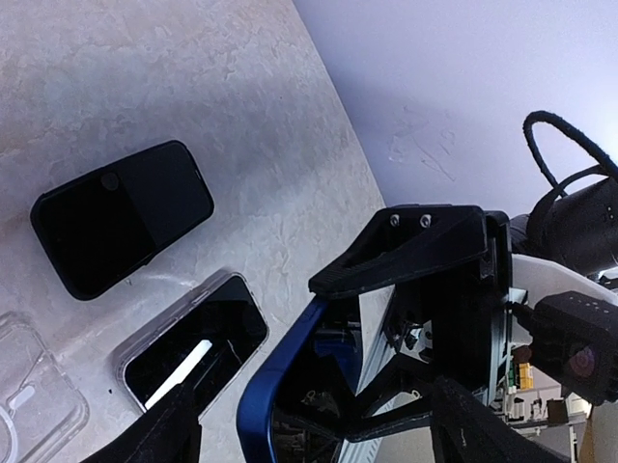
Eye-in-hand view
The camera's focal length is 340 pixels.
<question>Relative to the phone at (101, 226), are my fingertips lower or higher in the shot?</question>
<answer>lower</answer>
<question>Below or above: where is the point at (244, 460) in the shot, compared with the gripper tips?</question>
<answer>below</answer>
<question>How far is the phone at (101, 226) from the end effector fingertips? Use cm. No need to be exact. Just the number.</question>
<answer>19</answer>
